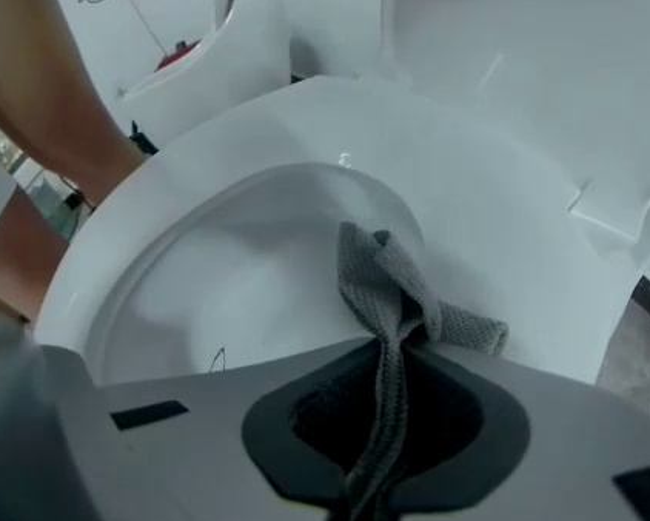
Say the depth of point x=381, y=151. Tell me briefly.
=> The camera is separated from point x=381, y=151 by 0.179 m.
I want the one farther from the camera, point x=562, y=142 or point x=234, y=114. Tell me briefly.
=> Given point x=562, y=142 and point x=234, y=114, the farther one from the lens is point x=234, y=114.
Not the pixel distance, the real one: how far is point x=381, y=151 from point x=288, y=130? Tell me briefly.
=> The direct distance between point x=381, y=151 and point x=288, y=130 works out to 0.098 m.
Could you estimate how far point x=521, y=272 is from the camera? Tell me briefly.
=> Point x=521, y=272 lies at roughly 0.092 m from the camera.
